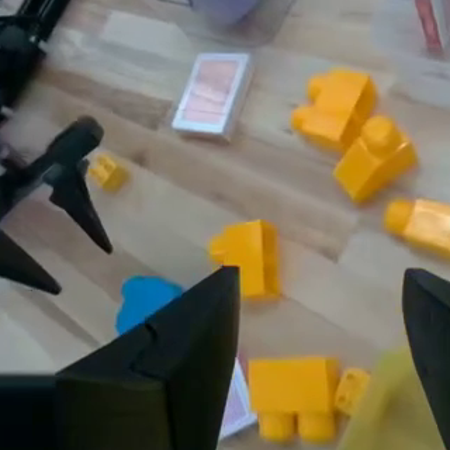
> Determine if the end effector, advanced 3.1 in along its pointing direction, would still be short of the yellow tray seen at x=390, y=431. Format: JSON
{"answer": true}
> Lining up with the yellow tray seen at x=390, y=431 — what's the left/right and up/down move for the gripper, in inches? Format: JSON Use signs: + is right and down.
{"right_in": 2.7, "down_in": 8.3}
> Under 20 in from my fingertips to the thin blue block seen at x=149, y=291? Format: JSON
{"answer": true}
